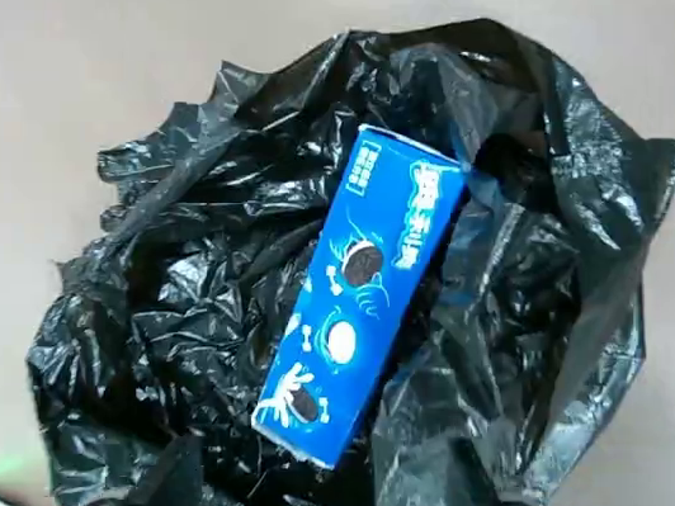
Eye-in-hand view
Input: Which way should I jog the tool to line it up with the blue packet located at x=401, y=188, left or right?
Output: Right
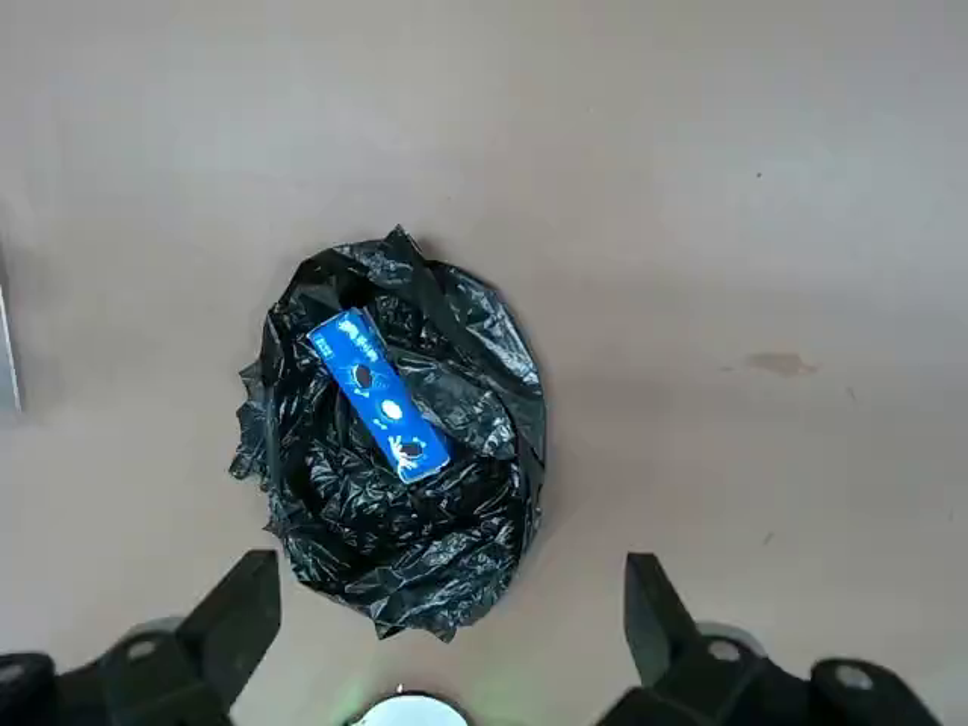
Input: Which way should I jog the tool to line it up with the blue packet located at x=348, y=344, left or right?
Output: Left
